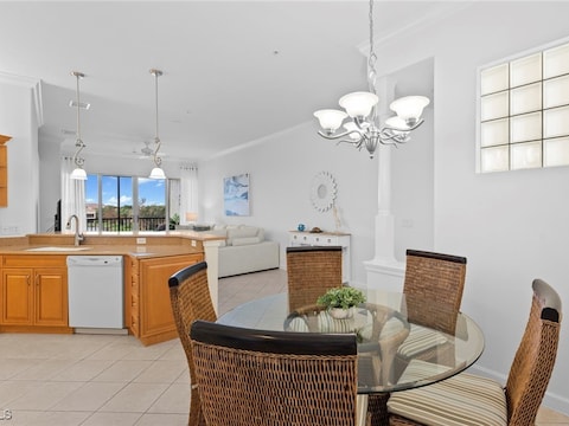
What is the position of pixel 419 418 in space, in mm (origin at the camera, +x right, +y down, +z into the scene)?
(544, 828, 1345)

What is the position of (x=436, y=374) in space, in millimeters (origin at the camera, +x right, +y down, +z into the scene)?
(566, 600, 1232)

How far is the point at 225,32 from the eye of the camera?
3096mm

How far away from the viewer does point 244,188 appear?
8670 millimetres

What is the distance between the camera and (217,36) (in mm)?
3164

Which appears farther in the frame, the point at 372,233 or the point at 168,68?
the point at 372,233

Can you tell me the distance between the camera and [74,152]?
9.39 meters

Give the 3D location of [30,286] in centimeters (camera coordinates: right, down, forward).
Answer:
(-256, 75, 383)

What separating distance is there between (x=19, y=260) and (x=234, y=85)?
118 inches

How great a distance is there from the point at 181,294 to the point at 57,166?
8770 mm

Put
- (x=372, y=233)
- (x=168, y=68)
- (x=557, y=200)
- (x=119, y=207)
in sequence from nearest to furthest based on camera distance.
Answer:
(x=557, y=200)
(x=168, y=68)
(x=372, y=233)
(x=119, y=207)

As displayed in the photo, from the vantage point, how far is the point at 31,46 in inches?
138

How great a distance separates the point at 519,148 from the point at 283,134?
5368 mm

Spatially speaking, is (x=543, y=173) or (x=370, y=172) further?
(x=370, y=172)

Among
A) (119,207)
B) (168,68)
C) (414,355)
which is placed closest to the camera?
(414,355)

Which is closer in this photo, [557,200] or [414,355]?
[414,355]

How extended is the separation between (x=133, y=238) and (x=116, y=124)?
3413mm

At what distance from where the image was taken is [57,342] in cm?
360

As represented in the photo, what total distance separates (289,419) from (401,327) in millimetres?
1020

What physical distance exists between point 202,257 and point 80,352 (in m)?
1.32

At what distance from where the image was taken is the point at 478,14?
237 centimetres

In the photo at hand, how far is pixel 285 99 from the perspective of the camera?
5015 mm

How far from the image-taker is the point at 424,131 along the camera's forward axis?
15.3 ft
